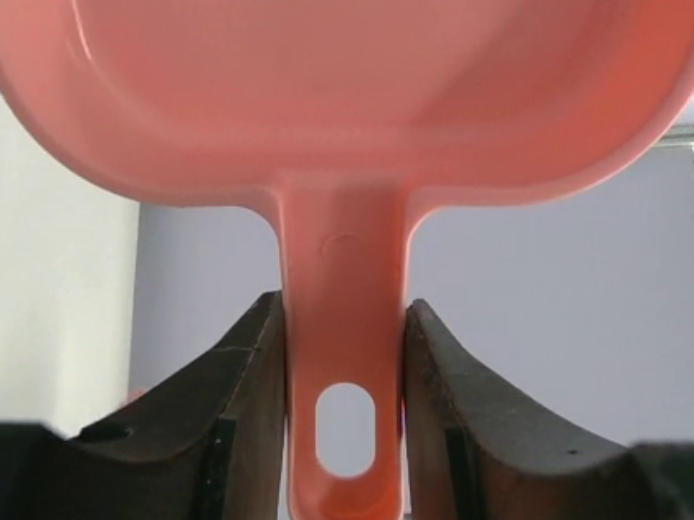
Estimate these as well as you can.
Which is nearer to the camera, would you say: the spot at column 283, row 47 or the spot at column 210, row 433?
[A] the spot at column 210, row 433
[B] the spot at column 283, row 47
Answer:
A
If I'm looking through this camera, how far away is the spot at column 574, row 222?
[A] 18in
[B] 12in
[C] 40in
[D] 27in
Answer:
C
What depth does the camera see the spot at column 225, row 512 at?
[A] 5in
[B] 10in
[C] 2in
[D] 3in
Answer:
D
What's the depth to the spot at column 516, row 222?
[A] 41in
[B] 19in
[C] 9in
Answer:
A
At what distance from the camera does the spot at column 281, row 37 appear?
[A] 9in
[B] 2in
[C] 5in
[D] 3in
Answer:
C
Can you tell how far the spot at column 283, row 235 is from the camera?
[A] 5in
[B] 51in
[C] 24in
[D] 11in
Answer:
A
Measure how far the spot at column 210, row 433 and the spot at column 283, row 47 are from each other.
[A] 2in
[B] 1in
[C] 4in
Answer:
C
